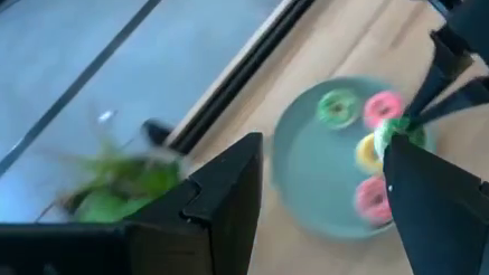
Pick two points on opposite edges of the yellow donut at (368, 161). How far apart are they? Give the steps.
Actual size ≈ 3.9 cm
Edge pixels: (362, 140), (373, 174)
Apparent size = √((373 − 362)² + (174 − 140)²) = 36 px
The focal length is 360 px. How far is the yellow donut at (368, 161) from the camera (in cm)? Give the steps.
Distance = focal length × actual size / apparent size = 360 × 3.9 / 36 = 39.0 cm
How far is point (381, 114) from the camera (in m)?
0.417
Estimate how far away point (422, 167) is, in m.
0.083
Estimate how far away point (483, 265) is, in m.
0.060
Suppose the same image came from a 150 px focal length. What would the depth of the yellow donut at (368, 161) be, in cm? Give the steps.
Distance = focal length × actual size / apparent size = 150 × 3.9 / 36 = 16.2 cm
